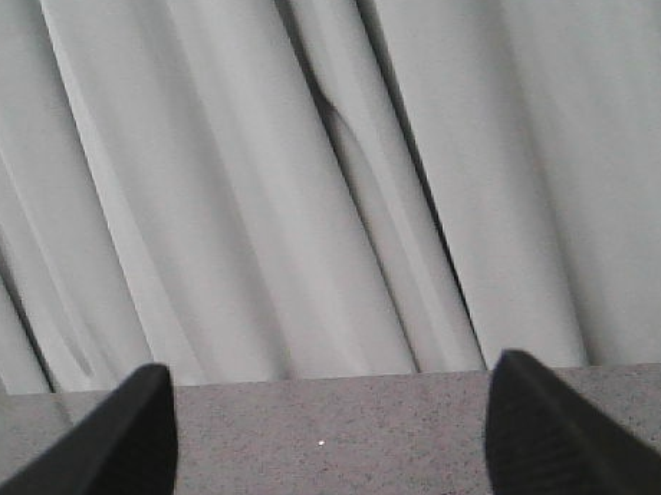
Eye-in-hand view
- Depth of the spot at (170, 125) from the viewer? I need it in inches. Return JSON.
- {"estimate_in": 30.3}
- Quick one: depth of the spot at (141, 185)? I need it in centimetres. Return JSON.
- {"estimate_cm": 79.8}
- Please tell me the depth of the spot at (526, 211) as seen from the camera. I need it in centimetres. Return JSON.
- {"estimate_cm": 62.7}
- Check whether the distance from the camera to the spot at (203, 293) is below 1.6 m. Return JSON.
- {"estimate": true}
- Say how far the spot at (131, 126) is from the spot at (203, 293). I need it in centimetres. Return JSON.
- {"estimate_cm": 20.8}
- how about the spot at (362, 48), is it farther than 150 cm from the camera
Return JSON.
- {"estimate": false}
